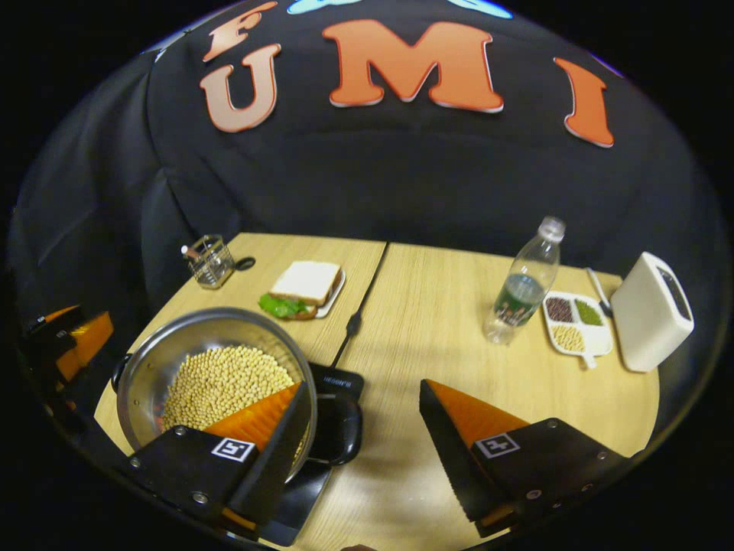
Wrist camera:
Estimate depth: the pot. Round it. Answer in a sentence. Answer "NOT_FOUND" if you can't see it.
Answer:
It's 26 centimeters away.
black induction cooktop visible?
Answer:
yes
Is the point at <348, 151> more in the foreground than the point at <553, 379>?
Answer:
no
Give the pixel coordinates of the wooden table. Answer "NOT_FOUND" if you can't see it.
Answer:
<436, 321>
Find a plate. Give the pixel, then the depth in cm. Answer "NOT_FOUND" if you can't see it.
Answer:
<335, 294>, 40 centimeters
